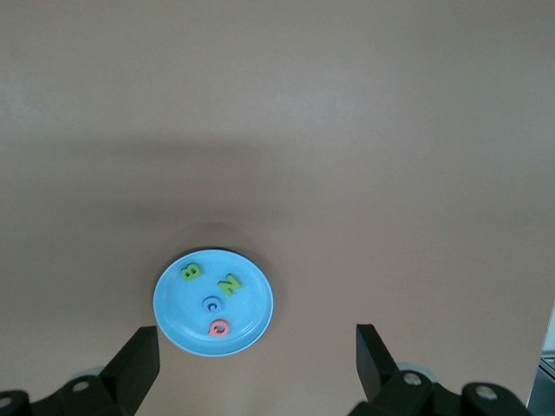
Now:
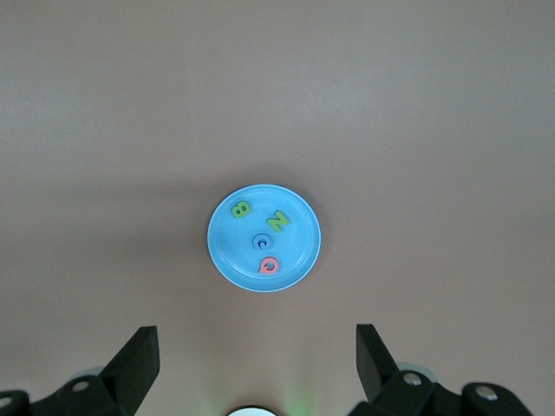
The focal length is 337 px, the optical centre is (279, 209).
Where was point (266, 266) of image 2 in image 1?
[216, 328]
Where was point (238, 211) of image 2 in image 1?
[187, 274]
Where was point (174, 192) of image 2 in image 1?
[119, 251]
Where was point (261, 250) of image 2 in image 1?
[211, 312]
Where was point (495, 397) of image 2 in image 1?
on the gripper
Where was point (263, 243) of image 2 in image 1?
[213, 305]
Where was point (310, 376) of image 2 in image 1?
out of view
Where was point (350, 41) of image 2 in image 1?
[312, 105]
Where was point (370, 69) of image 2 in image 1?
[331, 136]
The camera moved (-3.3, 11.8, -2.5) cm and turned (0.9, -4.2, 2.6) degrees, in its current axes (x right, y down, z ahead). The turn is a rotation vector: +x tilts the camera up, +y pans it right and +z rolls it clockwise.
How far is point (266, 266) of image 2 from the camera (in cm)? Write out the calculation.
In image 1: (216, 328)
Lens distortion: small
Without the rotation = (216, 328) rotated by (-0.9, 4.2, -2.6) degrees = (247, 335)
Shift in y = 335 - 266 = 69 px
Pixels from centre = 335 - 209 = 126 px
Depth = (focal length * move down - pixels from centre * move ahead) / shift = (337 * 11.8 - 126 * (-2.5)) / 69 = (3976.6 - (-315)) / 69 = 4291.6 / 69 = 62.2 cm
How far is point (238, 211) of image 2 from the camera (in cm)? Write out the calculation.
In image 1: (187, 274)
Lens distortion: small
Without the rotation = (187, 274) rotated by (-0.9, 4.2, -2.6) degrees = (216, 282)
Shift in y = 282 - 211 = 71 px
Pixels from centre = 282 - 209 = 73 px
Depth = (focal length * move down - pixels from centre * move ahead) / shift = (337 * 11.8 - 73 * (-2.5)) / 71 = (3976.6 - (-182.5)) / 71 = 4159.1 / 71 = 58.6 cm
